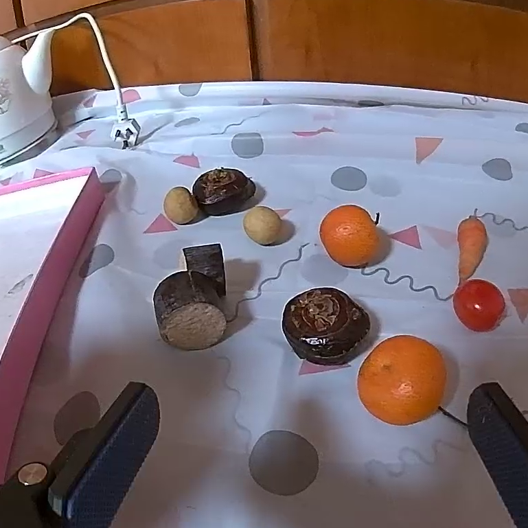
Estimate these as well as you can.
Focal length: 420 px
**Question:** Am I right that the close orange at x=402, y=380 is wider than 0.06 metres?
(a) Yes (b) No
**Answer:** b

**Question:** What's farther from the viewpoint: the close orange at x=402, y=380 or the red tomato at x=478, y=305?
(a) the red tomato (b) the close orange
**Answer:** a

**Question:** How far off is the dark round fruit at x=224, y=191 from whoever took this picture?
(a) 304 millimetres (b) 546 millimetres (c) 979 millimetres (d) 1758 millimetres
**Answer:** a

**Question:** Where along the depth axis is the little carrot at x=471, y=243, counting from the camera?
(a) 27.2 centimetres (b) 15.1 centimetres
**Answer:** a

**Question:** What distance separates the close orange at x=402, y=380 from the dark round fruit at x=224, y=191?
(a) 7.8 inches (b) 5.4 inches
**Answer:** a

